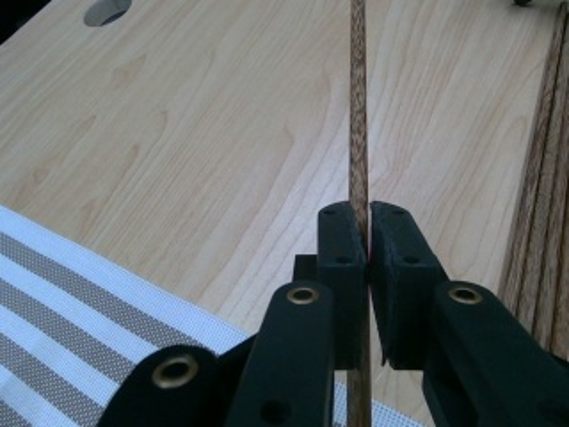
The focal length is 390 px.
<question>The surface at column 336, row 59 is how far from the surface at column 148, row 175?</question>
<answer>14.8 cm</answer>
<question>Guess how far the surface at column 336, row 59 is from the lens.</question>
<answer>26.5 cm</answer>
<question>What distance is there between the surface at column 409, row 38 and the surface at column 388, row 164?</question>
<answer>10.5 cm</answer>
<question>Range to the surface at column 292, row 36?</question>
<answer>28.9 cm</answer>
<question>How far away does the surface at column 514, row 182 sit from the point where this was shot?</question>
<answer>18.7 cm</answer>
<question>how about the surface at column 409, row 38, is it farther than 40 cm from the camera
Yes or no?</question>
<answer>No</answer>
